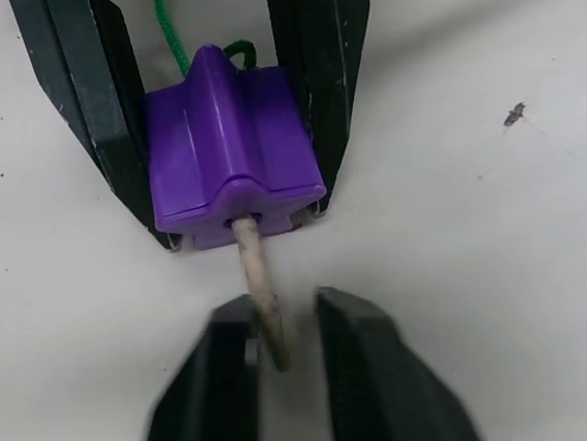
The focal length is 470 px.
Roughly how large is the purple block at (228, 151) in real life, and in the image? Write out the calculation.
Actual span ≈ 3.3 cm
Opposite edges: (207, 47), (242, 214)
Span in pixels = √((242 - 207)² + (214 - 47)²) = 171 px
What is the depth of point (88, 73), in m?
0.080
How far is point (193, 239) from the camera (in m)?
0.106
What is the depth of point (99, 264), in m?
0.105
